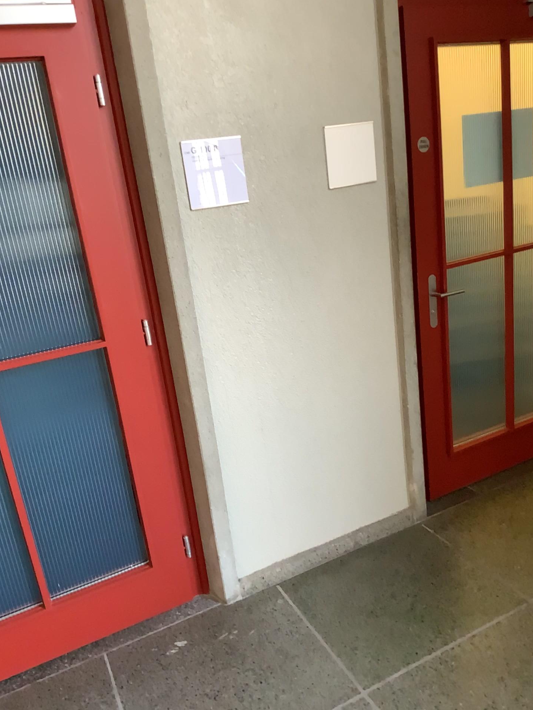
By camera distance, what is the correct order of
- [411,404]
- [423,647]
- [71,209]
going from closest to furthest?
[71,209] → [423,647] → [411,404]

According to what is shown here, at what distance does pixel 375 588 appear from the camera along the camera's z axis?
229 centimetres

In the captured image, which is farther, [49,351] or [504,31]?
[504,31]

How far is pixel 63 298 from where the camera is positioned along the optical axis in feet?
6.31

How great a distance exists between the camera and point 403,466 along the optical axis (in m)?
2.64

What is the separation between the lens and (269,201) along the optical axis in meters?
2.09

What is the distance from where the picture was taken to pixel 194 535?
2.33 meters

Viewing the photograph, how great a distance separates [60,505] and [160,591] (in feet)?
1.86

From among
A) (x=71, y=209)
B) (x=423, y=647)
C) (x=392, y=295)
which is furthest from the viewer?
(x=392, y=295)

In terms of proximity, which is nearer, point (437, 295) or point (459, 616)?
point (459, 616)

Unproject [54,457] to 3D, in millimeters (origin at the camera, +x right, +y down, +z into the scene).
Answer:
(-707, 343, 1984)

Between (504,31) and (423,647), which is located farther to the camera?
(504,31)

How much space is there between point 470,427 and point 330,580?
1060 mm

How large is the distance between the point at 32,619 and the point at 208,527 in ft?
2.22

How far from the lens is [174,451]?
7.31 ft

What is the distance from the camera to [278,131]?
2.04 metres

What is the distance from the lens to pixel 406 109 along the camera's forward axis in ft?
7.57

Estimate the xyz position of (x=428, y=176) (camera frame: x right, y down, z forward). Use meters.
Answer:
(0.67, -0.74, 2.46)

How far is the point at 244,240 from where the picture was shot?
207cm

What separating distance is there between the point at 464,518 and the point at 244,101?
1962mm

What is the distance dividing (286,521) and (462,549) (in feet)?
2.39

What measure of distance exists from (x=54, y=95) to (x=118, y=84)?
0.64 feet

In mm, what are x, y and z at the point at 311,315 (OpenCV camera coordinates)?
(172, -151, 2260)
